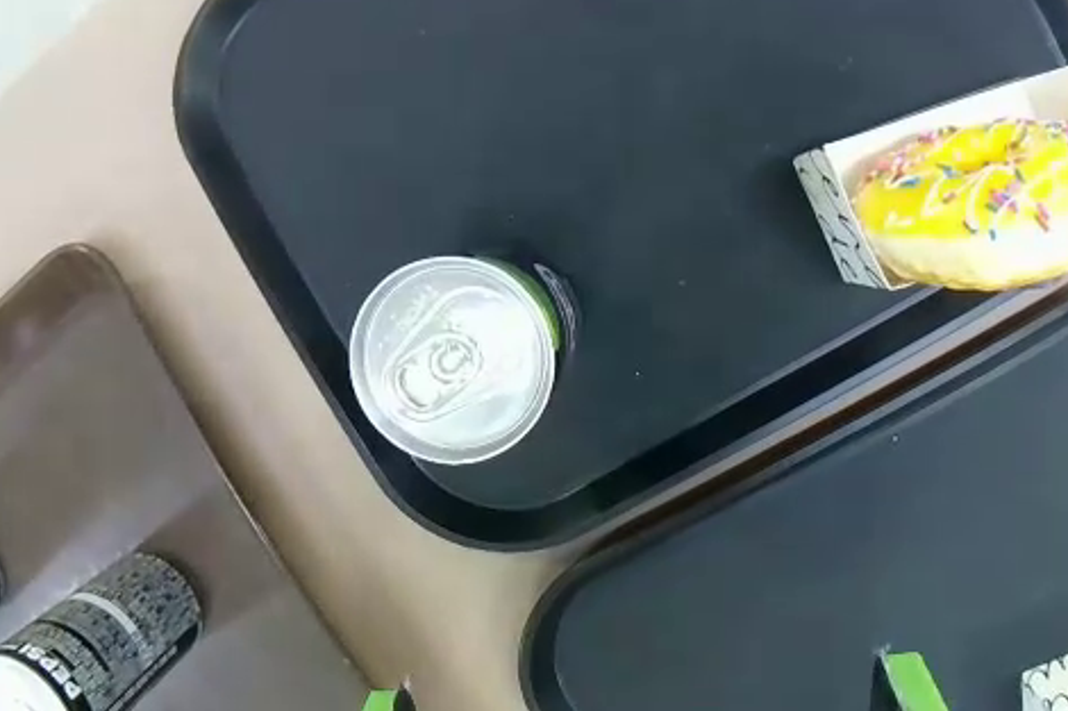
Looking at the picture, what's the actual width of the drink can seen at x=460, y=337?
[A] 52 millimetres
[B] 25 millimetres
[A] 52 millimetres
